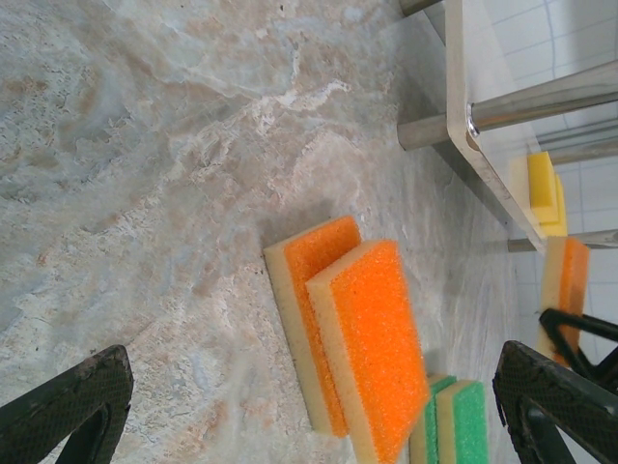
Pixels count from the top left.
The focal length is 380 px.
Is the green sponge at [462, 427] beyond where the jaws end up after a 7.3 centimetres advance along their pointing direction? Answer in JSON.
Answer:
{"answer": true}
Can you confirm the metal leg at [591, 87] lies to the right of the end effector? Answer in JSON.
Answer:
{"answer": true}
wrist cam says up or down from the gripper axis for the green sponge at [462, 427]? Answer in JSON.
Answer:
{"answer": "down"}
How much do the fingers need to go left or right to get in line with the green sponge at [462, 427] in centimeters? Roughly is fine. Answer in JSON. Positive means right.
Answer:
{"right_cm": 12}
